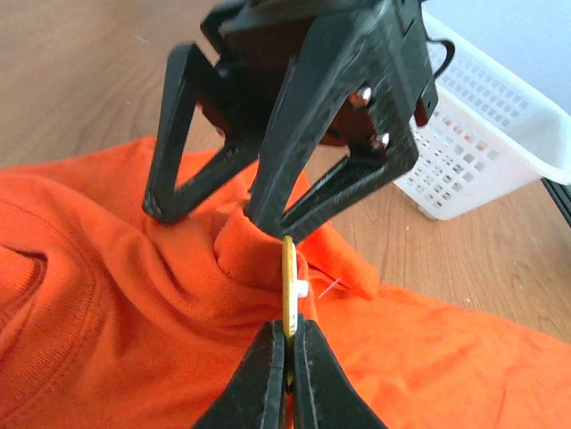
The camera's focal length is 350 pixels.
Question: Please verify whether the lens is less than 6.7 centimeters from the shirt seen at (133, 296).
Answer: No.

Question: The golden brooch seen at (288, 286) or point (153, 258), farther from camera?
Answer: Point (153, 258).

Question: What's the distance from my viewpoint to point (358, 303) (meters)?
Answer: Roughly 0.222 meters.

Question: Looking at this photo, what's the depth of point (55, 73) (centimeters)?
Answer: Roughly 25.2 centimeters.

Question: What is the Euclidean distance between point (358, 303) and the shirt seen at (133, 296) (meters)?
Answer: Roughly 0.133 meters.

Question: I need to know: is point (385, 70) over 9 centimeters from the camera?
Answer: Yes.

